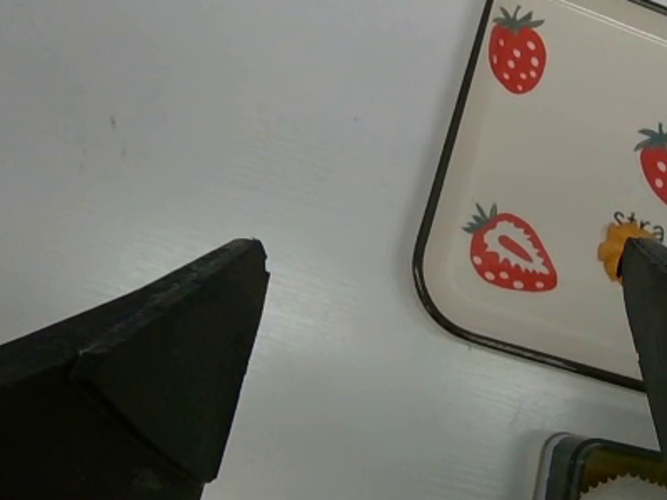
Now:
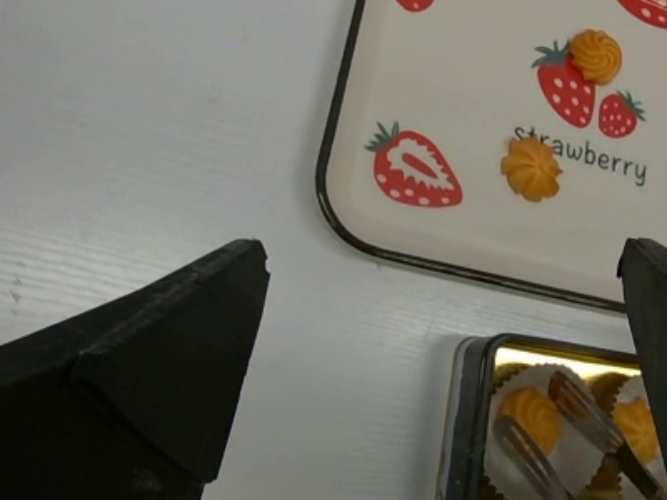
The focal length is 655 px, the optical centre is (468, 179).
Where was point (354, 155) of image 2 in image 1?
[451, 236]
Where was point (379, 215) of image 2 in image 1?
[473, 298]
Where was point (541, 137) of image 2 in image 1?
[641, 223]
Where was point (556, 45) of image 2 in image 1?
[660, 128]
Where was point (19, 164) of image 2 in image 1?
[147, 234]
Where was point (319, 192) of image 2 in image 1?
[415, 271]
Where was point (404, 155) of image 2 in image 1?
[500, 238]
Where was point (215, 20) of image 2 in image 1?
[329, 102]
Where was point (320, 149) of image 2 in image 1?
[419, 230]
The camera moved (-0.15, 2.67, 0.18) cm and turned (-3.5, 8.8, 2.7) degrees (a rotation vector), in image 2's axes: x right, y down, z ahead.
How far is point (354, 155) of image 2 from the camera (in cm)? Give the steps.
Same point in image 1: (451, 236)
Lens distortion: small
Corrected for the turn = (451, 236) rotated by (3.5, -8.8, -2.7) degrees = (351, 200)
Parallax in y = 200 - 155 = 45 px
Pixels from centre = 200 - 179 = 21 px
Depth = (focal length × move down - pixels from centre × move ahead) / parallax = (655 × 2.67 - 21 × 0.18) / 45 = (1748.85 - 3.78) / 45 = 1745.07 / 45 = 38.8 cm
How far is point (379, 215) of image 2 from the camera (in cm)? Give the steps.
Same point in image 1: (473, 298)
Lens distortion: small
Corrected for the turn = (473, 298) rotated by (3.5, -8.8, -2.7) degrees = (377, 260)
Parallax in y = 260 - 215 = 45 px
Pixels from centre = 260 - 179 = 81 px
Depth = (focal length × move down - pixels from centre × move ahead) / parallax = (655 × 2.67 - 81 × 0.18) / 45 = (1748.85 - 14.58) / 45 = 1734.27 / 45 = 38.5 cm
